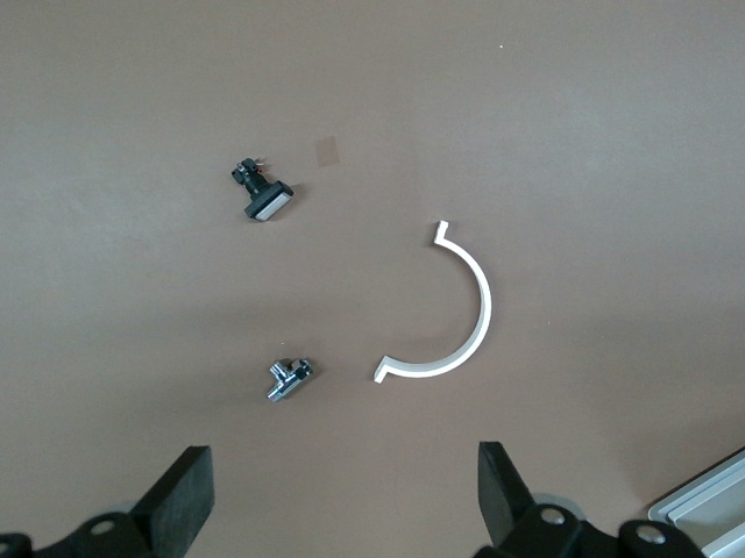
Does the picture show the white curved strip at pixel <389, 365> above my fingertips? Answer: yes
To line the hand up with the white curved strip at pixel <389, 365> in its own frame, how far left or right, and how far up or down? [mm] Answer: 25 millimetres to the right, 61 millimetres down
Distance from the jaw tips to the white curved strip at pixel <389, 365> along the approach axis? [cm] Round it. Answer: 34 centimetres
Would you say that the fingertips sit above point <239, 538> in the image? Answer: yes
